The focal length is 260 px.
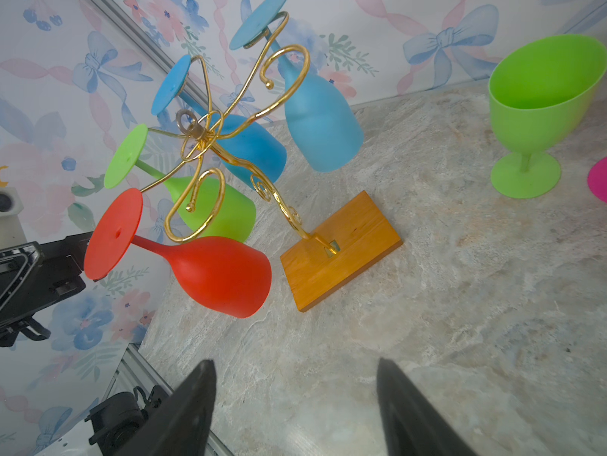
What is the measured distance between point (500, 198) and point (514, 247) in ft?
0.237

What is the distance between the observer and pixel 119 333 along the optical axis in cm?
71.6

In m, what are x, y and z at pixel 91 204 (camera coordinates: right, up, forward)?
(-0.540, 0.057, 0.631)

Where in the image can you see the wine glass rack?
(338,255)

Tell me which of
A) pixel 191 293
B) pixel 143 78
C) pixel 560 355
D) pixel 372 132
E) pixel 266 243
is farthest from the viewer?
pixel 143 78

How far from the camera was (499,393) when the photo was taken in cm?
30.1

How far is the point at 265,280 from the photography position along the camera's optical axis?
0.301m

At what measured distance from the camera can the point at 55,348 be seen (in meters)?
0.606

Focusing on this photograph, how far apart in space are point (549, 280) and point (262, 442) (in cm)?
46.6

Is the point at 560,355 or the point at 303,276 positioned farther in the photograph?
the point at 303,276

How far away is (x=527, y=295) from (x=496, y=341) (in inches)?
2.56

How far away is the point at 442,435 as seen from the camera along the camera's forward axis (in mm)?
64

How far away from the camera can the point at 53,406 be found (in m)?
0.617

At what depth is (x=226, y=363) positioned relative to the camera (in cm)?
52.3

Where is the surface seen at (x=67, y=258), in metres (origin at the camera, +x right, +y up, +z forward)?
(-0.308, -0.037, 0.321)

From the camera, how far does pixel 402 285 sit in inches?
15.82

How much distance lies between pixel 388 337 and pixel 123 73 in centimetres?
85.8

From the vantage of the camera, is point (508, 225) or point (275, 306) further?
point (275, 306)
